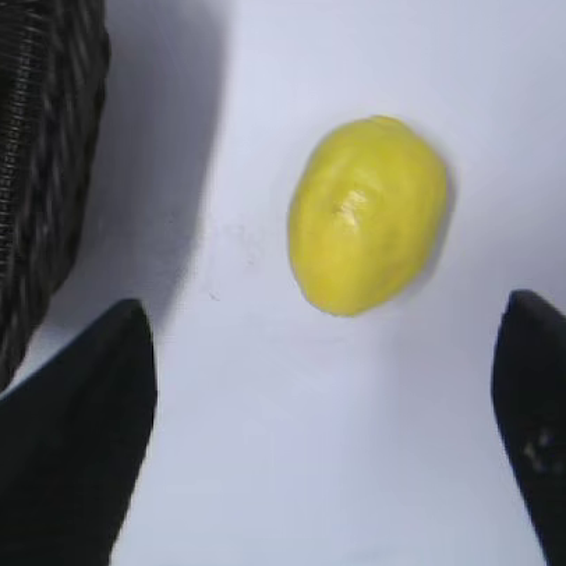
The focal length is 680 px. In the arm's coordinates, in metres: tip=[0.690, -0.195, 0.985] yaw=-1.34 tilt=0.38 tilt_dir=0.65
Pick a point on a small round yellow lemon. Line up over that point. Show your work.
Small round yellow lemon: at (367, 215)
Going straight down, the gripper lands at: (382, 243)
Offset right in the picture ~ -0.007 m
Offset up in the picture ~ 0.011 m
Picture right, in the arm's axes = (cos(yaw), sin(yaw)) = (cos(-1.34), sin(-1.34)) = (0.229, -0.973)
Picture up, in the arm's axes = (-sin(yaw), cos(yaw)) = (0.973, 0.229)
Move = offset right * picture right + offset up * picture up = -0.007 * (0.229, -0.973) + 0.011 * (0.973, 0.229) = (0.009, 0.009) m
Goal = tip + move = (0.690, -0.195) + (0.009, 0.009) = (0.699, -0.186) m
Length of the move = sqrt(0.009**2 + 0.009**2) = 0.013 m
Lined up to begin with (within 0.02 m)? 0.013 < 0.02, so yes
